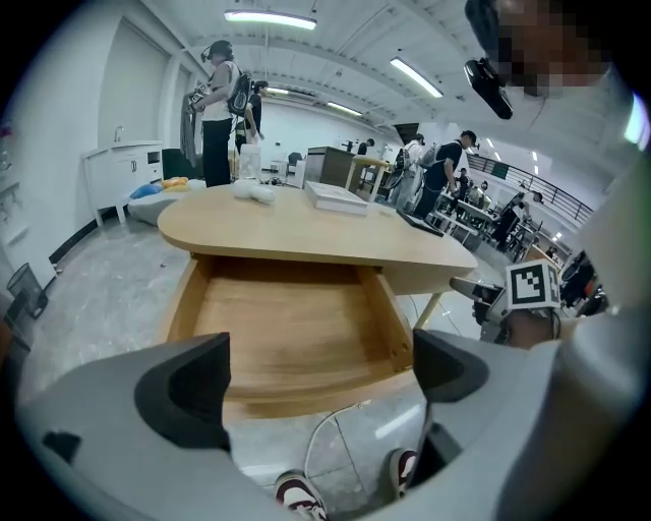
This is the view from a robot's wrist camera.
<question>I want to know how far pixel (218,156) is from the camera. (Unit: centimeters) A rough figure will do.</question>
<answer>115 cm</answer>
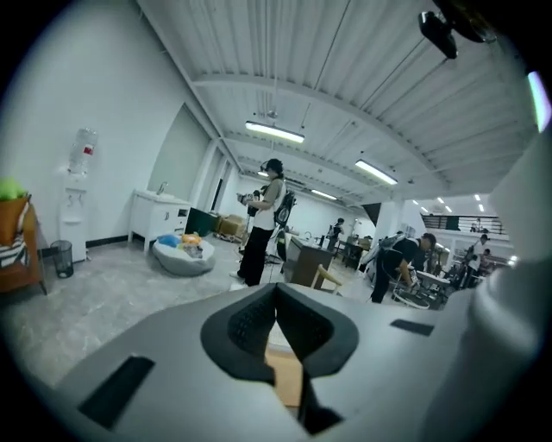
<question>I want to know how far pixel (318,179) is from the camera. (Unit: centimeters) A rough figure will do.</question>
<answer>482 cm</answer>
